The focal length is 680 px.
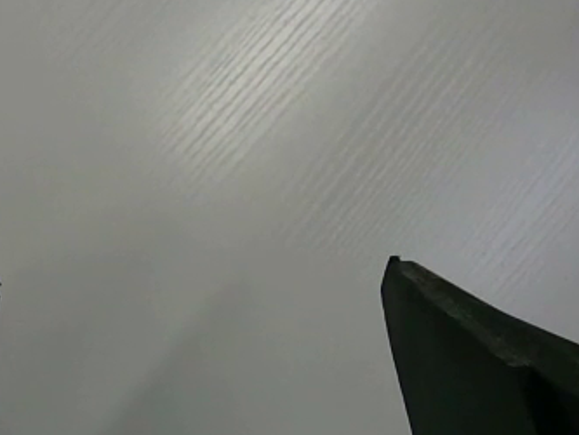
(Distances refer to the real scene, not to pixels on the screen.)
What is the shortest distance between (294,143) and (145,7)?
0.313ft

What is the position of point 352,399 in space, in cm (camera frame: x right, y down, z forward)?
(2.9, 8.7, 33.6)

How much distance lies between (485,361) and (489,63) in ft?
0.901

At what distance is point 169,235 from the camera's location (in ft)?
1.040

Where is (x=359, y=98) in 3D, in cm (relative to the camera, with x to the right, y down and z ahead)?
(3.3, -5.8, 33.3)

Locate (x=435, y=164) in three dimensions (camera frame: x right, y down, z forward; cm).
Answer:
(7.1, -2.6, 34.1)

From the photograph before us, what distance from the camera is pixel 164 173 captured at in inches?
12.43

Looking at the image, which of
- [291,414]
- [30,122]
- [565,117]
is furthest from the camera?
[565,117]

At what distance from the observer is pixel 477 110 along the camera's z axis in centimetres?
34.5

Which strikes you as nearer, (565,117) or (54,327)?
(54,327)

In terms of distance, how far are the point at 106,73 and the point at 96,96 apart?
12 millimetres

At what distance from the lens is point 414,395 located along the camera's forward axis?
13.4 cm

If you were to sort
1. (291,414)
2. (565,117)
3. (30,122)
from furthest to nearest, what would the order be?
(565,117)
(291,414)
(30,122)

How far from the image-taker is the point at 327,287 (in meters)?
0.332

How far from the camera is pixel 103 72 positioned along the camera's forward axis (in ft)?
1.014

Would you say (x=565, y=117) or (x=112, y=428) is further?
(x=565, y=117)

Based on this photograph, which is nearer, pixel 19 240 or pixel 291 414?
pixel 19 240

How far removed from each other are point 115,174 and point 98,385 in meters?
0.098

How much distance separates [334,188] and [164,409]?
0.433 feet

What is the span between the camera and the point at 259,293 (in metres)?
0.326

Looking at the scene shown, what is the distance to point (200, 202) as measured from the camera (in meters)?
0.319

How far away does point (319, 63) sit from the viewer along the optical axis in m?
0.329

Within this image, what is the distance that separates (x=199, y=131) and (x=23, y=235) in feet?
0.311
